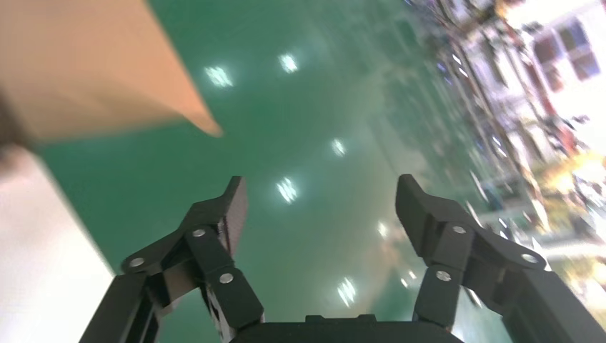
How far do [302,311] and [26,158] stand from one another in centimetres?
38.9

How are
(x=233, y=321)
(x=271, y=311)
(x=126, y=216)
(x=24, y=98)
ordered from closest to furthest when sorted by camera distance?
(x=233, y=321), (x=24, y=98), (x=126, y=216), (x=271, y=311)

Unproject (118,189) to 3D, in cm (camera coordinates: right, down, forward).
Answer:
(-19.3, 1.5, 32.2)

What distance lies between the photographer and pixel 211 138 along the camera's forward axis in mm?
453

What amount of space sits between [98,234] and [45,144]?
95 mm

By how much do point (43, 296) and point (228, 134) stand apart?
30.2cm

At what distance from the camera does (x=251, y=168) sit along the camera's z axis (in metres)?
0.501

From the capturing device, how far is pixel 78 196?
0.949 ft

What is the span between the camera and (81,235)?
28.1 cm

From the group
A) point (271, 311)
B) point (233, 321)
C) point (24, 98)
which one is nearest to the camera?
point (233, 321)

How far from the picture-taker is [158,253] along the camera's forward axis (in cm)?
10.0

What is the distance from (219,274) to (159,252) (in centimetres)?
2.5

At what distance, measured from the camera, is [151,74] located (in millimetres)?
340

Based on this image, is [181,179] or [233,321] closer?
[233,321]

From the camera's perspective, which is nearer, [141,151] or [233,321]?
[233,321]

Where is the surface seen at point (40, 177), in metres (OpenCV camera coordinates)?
(-0.233, 0.002, 0.272)

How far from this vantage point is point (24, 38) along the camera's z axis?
247 millimetres

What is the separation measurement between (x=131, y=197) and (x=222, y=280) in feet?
0.951

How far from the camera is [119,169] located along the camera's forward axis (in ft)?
1.081

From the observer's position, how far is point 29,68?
242 millimetres

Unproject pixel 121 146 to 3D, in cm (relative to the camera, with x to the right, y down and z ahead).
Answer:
(-20.1, -3.1, 34.0)

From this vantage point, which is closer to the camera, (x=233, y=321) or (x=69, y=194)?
(x=233, y=321)

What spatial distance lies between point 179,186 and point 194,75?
19.4 centimetres
